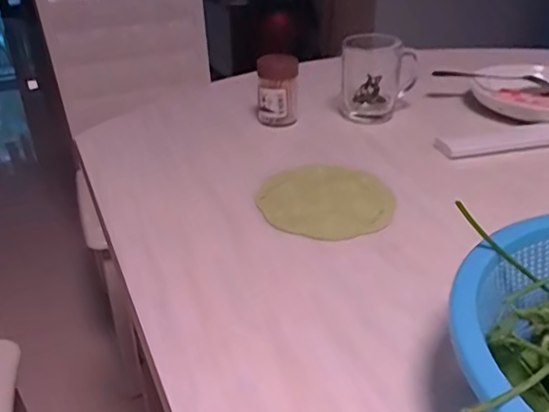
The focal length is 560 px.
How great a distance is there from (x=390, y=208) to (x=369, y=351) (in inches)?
7.55

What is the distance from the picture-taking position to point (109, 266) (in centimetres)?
118.2

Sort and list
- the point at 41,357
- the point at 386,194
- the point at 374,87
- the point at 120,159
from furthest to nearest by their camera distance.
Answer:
1. the point at 41,357
2. the point at 120,159
3. the point at 374,87
4. the point at 386,194

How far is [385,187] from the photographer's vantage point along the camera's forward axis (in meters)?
0.540

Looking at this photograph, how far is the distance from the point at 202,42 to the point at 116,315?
0.767 m

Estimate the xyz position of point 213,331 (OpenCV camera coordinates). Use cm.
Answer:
(-4.1, 8.4, 37.1)

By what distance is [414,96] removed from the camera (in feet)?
2.489

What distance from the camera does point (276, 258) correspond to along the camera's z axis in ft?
1.365

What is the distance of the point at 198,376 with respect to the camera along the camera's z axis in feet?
1.117

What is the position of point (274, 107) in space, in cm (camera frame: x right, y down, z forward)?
(0.0, -11.9, 67.0)

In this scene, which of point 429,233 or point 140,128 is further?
point 140,128

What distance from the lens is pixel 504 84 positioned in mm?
767

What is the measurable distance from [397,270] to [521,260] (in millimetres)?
115

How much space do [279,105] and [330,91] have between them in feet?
0.253

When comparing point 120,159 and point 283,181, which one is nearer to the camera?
point 283,181

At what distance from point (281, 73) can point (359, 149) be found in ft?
0.509

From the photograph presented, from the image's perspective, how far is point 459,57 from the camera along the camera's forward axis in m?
0.863

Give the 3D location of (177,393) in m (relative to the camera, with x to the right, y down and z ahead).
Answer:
(-0.058, 0.113, 0.333)

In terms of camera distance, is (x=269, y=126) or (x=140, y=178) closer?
(x=269, y=126)

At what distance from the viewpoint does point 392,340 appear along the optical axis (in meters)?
0.367

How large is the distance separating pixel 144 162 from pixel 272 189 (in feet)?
1.186

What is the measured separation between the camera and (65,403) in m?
1.283

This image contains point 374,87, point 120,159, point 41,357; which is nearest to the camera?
point 374,87
